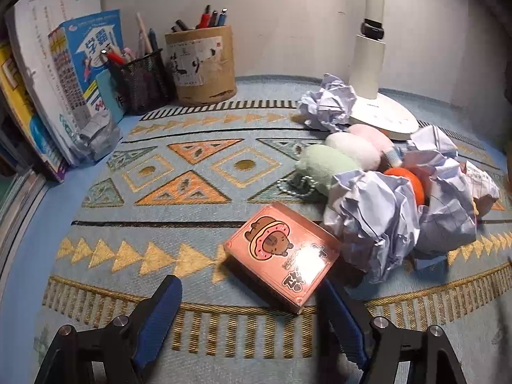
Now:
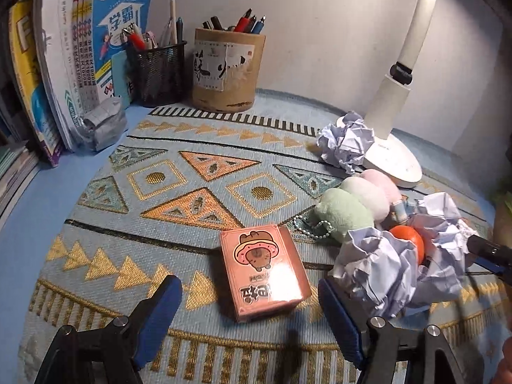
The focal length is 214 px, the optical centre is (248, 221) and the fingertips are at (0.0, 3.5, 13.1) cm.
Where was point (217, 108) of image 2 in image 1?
[201, 101]
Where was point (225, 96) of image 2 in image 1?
[206, 89]
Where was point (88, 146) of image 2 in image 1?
[89, 159]
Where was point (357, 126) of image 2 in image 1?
[334, 87]
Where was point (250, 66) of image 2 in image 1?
[222, 56]
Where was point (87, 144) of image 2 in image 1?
[87, 157]
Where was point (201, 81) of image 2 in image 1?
[181, 80]
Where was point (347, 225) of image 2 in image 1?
[330, 175]
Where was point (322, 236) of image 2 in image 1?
[308, 193]
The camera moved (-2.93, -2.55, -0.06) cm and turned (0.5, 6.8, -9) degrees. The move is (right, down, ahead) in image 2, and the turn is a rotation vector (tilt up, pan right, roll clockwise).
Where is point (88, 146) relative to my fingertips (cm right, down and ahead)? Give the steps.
In image 1: (89, 159)
Lens distortion: too large to triangulate
Depth by eye ≈ 19.3 cm
Right of the camera ≈ -19.3 cm
Down from the camera ≈ -8.9 cm
From the fingertips = (right, down, depth) - fingertips = (-19.3, -8.9, 19.3) - (0.0, 3.5, 13.1) = (-19.3, -12.4, 6.2) cm
Would closing now pinch that exact spot? no
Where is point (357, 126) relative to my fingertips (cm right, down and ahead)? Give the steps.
In image 1: (334, 87)
Lens distortion: too large to triangulate
Depth by eye ≈ 20.8 cm
Right of the camera ≈ 12.6 cm
Down from the camera ≈ -11.0 cm
From the fingertips = (right, down, depth) - fingertips = (12.6, -11.0, 20.8) - (0.0, 3.5, 13.1) = (12.6, -14.5, 7.7) cm
Would closing now pinch that exact spot? no
